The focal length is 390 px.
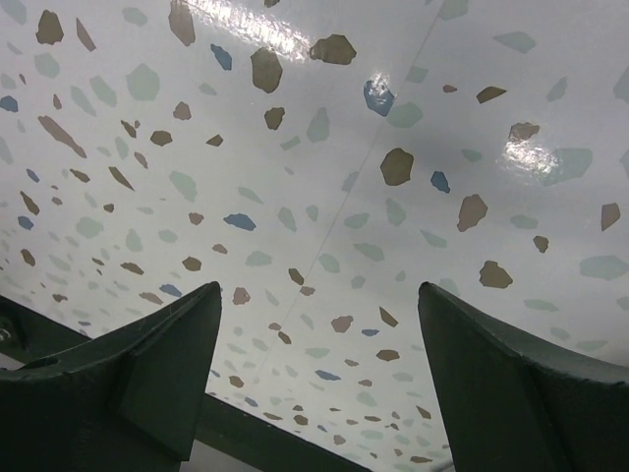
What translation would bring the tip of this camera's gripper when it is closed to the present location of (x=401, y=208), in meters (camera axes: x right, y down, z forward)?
(0.040, -0.034, 0.039)

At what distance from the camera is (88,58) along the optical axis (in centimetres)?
18.5

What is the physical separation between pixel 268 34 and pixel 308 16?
0.018 m

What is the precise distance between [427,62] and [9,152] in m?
0.259

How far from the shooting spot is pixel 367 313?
0.791 feet

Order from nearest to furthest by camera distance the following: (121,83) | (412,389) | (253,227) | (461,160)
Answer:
(461,160)
(121,83)
(253,227)
(412,389)

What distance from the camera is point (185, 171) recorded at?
21.2cm

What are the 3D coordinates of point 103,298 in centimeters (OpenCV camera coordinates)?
(-18.4, 4.7, 32.3)

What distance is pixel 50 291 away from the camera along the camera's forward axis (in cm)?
34.2

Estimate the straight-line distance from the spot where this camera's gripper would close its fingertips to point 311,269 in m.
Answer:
0.082

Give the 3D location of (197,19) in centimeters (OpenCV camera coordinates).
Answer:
(-5.2, -9.3, 15.9)

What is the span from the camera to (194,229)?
0.239 metres

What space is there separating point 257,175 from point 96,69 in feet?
0.305

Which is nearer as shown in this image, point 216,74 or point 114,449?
point 114,449

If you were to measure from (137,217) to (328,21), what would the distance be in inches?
6.80

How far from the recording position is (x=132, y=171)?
22.4 cm

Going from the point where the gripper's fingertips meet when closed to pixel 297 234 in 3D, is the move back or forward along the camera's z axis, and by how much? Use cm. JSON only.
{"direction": "forward", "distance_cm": 6.8}

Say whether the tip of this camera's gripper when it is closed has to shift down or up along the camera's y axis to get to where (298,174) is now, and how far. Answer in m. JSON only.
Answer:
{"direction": "up", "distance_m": 0.051}

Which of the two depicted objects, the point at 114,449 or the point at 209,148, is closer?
the point at 114,449

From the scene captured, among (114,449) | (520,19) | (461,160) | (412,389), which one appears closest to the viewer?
(114,449)

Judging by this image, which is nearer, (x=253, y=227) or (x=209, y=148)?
(x=209, y=148)

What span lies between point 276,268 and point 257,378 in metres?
0.138

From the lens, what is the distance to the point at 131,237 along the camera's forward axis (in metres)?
0.261

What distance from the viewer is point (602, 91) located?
135mm

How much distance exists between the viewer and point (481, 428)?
9.0cm

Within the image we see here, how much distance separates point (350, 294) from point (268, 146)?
0.333 feet

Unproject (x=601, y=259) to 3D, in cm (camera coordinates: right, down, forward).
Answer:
(12.8, 0.8, 17.5)
